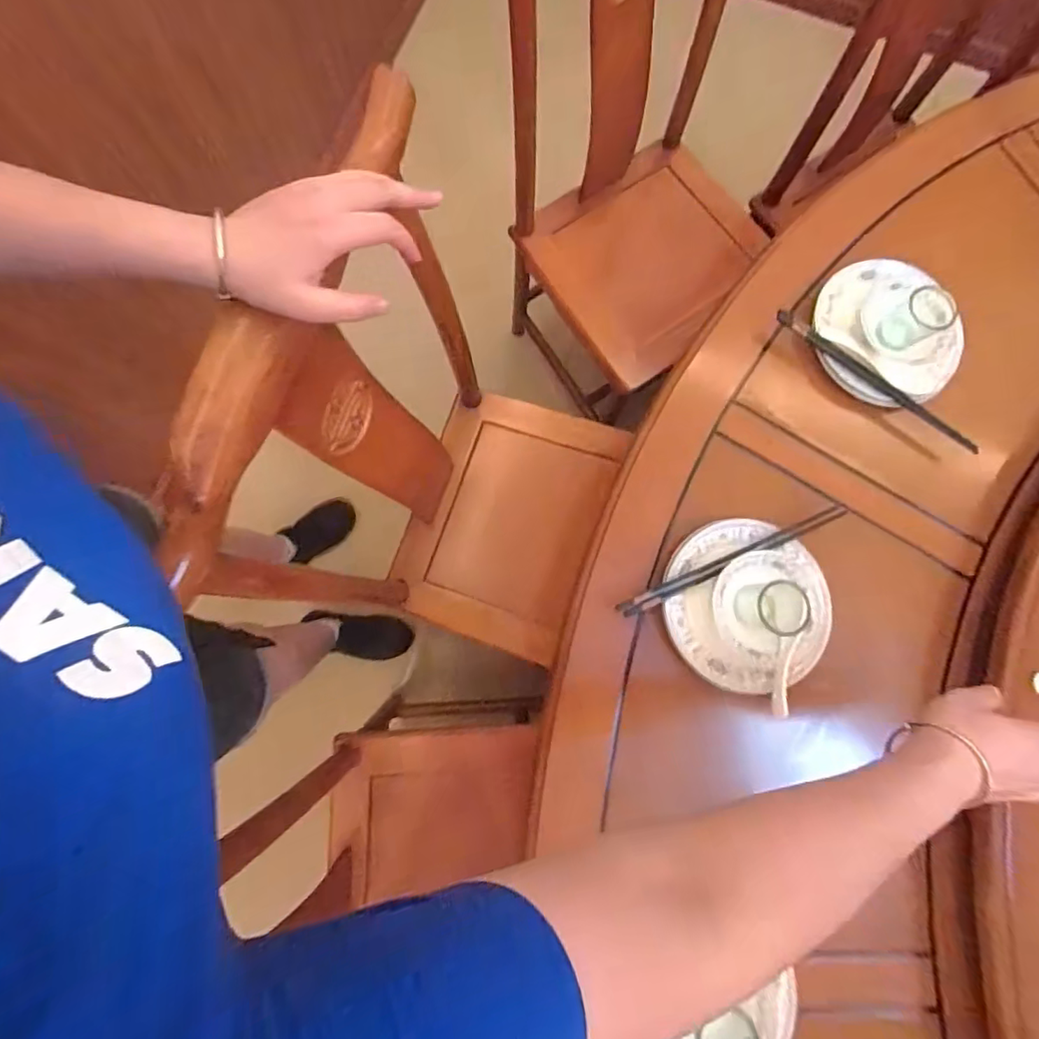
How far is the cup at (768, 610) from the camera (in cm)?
56.0
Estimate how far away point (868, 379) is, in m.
0.620
